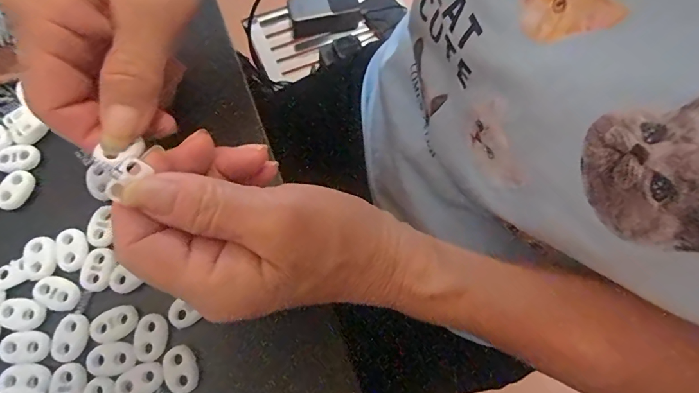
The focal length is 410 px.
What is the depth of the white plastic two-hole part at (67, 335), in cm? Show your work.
Edge pixels: (70, 313), (70, 361)
Actual size ≈ 2.4 cm
Size in the image = 361 - 313 = 48 px
Distance = focal length × actual size / size in the image = 410 × 2.4 / 48 = 20.5 cm
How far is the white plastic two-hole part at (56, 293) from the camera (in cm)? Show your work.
Edge pixels: (32, 293), (80, 293)
Actual size ≈ 2.5 cm
Size in the image = 80 - 32 = 48 px
Distance = focal length × actual size / size in the image = 410 × 2.5 / 48 = 21.4 cm
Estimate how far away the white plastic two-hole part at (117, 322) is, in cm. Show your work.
Edge pixels: (90, 335), (138, 313)
Actual size ≈ 2.7 cm
Size in the image = √((138 - 90)² + (335 - 313)²) = 53 px
Distance = focal length × actual size / size in the image = 410 × 2.7 / 53 = 20.9 cm
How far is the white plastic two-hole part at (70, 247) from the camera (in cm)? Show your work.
Edge pixels: (72, 228), (72, 272)
Actual size ≈ 2.3 cm
Size in the image = 272 - 228 = 44 px
Distance = focal length × actual size / size in the image = 410 × 2.3 / 44 = 21.4 cm
